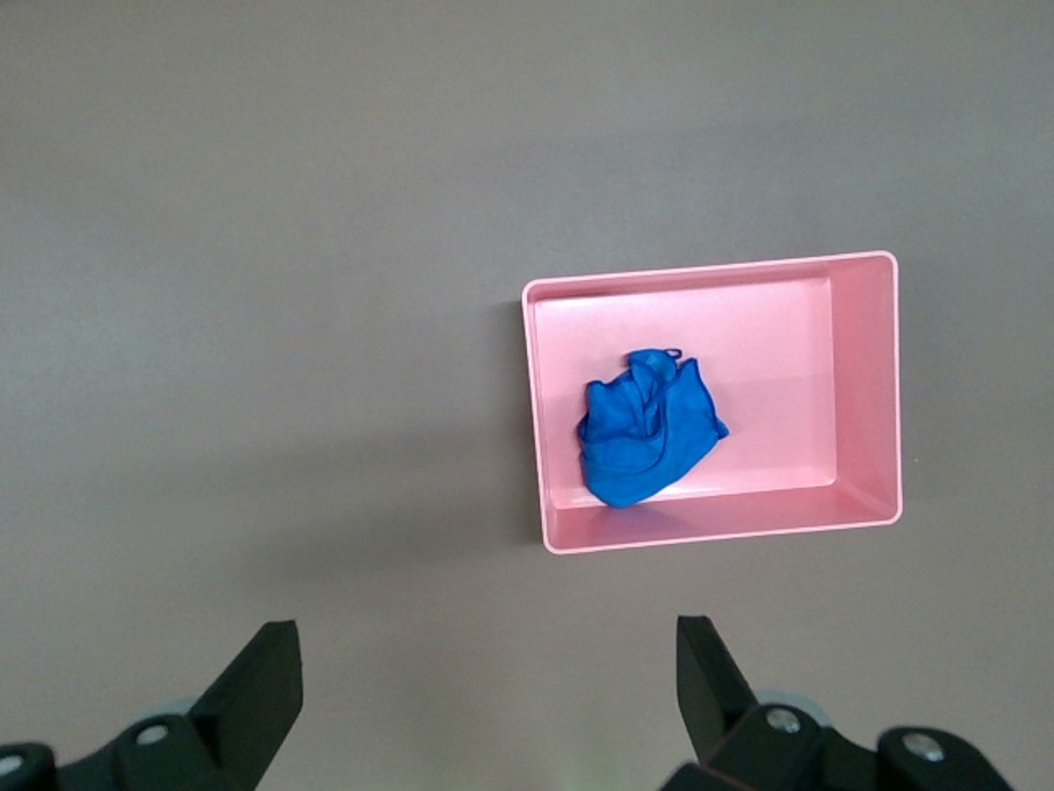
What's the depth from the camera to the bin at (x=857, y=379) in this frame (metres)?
Somewhere near 0.612 m.

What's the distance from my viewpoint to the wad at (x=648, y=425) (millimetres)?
Around 626 mm.

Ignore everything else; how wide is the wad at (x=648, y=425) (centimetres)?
Close to 13.6 cm.

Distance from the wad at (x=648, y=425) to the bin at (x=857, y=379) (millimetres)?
Looks like 206 mm.

